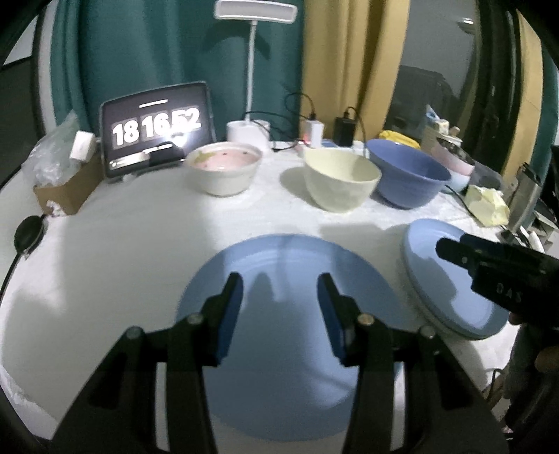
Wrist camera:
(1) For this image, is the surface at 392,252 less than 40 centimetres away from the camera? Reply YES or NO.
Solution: YES
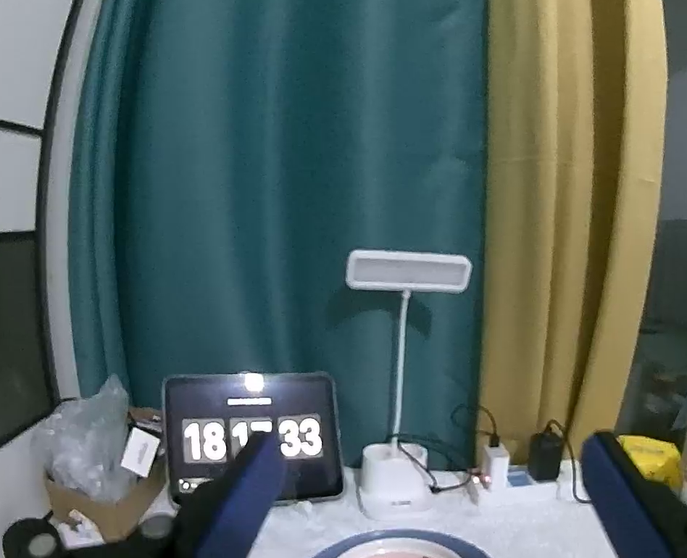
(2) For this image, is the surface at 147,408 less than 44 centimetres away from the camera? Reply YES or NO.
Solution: NO
